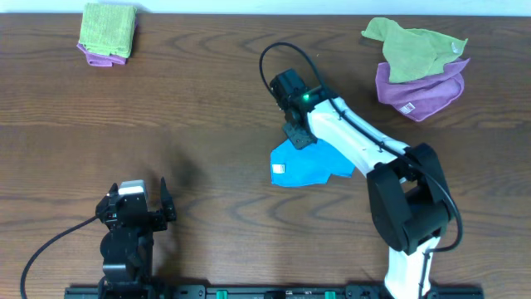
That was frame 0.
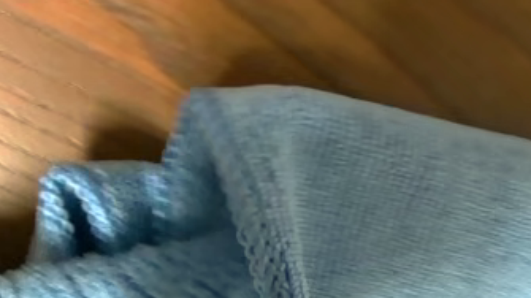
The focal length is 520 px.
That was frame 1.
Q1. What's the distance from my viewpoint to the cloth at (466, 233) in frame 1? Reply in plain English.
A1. 12.2 cm.

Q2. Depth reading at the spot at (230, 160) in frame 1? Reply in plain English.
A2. 10.3 cm.

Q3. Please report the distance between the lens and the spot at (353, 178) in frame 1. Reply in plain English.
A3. The depth is 11.3 cm.

